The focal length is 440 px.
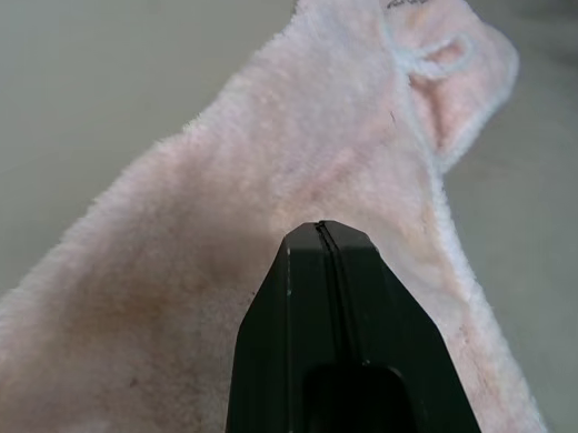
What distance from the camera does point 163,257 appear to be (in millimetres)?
100

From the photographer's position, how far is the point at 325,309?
0.07 meters

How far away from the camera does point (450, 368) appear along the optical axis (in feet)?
0.20

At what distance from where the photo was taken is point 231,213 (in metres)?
0.11

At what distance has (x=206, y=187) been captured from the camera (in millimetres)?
111

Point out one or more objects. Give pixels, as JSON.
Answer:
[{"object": "towel", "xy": [283, 155]}]

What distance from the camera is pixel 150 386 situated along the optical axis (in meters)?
0.09

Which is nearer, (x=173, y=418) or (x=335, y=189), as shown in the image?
(x=173, y=418)

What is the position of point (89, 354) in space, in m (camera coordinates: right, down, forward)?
(-0.041, 0.028, 0.089)

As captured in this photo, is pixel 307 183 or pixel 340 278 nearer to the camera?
pixel 340 278

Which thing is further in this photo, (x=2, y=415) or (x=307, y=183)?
(x=307, y=183)

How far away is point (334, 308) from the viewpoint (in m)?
0.07

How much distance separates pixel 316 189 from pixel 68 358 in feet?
0.26

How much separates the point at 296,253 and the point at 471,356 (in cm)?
8.4

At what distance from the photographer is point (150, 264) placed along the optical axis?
0.323 ft

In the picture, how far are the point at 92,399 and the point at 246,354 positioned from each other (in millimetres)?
43

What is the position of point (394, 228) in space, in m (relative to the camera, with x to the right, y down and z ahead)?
(0.033, 0.004, 0.140)
